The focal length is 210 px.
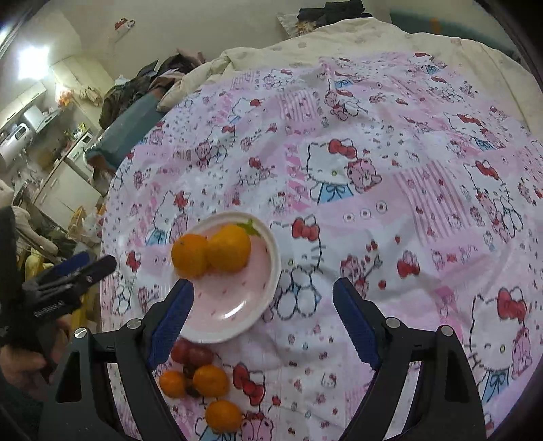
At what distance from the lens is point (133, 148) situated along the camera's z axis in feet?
1.59

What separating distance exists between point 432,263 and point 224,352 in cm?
26.7

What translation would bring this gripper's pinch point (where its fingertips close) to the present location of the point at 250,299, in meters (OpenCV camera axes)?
(-0.017, 0.056, 0.123)

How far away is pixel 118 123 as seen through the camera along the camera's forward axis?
0.48 m

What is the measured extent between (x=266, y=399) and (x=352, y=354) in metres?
0.10

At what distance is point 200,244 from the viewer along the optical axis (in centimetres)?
29.0

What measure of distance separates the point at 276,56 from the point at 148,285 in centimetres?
89.5

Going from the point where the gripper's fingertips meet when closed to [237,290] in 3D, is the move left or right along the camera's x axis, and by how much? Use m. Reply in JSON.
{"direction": "left", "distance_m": 0.035}

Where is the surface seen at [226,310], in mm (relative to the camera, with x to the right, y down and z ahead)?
(-48, 112, 258)

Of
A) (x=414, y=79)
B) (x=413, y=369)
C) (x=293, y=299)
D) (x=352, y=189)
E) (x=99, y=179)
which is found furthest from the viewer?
(x=99, y=179)

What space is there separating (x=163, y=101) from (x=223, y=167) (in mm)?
568

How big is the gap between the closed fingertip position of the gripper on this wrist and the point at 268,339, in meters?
0.12

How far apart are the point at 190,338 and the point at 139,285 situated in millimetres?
163

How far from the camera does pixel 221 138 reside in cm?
44.1

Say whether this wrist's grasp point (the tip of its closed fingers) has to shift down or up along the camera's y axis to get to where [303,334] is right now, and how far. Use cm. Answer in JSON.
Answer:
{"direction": "down", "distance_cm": 8.1}

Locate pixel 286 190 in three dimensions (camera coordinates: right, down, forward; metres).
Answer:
(0.036, -0.054, 0.318)

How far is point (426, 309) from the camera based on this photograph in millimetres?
158

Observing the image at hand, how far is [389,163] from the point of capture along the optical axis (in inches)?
9.38

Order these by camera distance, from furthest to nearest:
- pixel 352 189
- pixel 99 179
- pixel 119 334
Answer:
pixel 99 179, pixel 352 189, pixel 119 334

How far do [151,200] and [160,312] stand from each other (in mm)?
420

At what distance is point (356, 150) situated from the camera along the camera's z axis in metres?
0.29

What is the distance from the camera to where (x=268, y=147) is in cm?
37.2

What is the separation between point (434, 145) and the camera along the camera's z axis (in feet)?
0.74

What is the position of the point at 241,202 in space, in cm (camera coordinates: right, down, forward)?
(-3.6, -3.9, 34.4)

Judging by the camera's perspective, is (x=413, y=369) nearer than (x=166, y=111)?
Yes

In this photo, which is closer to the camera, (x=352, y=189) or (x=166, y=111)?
(x=352, y=189)

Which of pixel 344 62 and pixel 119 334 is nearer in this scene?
pixel 119 334
